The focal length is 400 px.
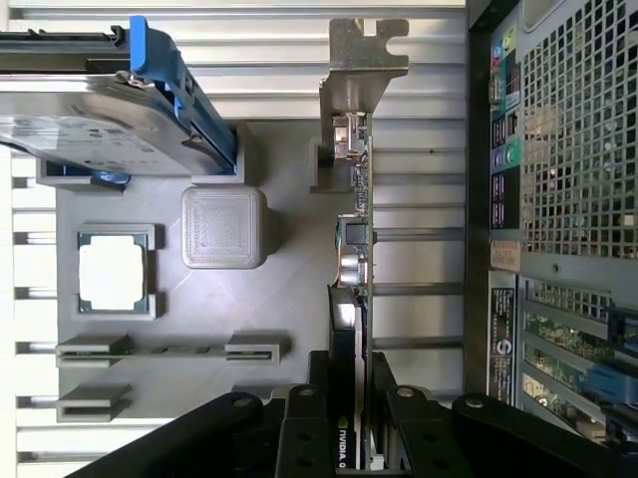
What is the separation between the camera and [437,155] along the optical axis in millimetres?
280

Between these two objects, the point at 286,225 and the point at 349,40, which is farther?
the point at 286,225

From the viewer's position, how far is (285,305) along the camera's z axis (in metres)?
0.276

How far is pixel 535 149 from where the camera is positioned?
0.683 ft

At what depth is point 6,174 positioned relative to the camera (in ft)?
0.909

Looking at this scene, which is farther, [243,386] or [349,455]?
[243,386]

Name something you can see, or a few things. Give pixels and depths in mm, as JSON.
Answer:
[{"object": "gpu", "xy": [354, 234], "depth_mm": 159}, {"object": "hard drive", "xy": [80, 123], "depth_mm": 160}, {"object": "glossy black cooler", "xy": [343, 328], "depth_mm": 145}, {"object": "holder", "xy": [290, 298], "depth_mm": 276}, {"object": "bare silver metal bracket", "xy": [364, 60], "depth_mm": 123}, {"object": "ribbed metal tabletop", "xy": [268, 90], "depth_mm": 278}]

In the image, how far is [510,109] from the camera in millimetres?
233

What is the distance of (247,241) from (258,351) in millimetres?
136

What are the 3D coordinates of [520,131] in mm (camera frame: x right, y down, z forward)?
(115, -63, 223)

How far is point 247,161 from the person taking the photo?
9.69 inches

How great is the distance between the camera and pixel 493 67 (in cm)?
25.1

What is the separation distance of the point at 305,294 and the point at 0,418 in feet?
0.781

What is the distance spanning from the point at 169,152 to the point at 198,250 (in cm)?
9.1

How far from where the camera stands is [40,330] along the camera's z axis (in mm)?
279

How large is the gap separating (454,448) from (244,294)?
208 millimetres

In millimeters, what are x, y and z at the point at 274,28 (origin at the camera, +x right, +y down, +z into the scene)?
(-32, -153, 278)

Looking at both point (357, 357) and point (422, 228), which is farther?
point (422, 228)
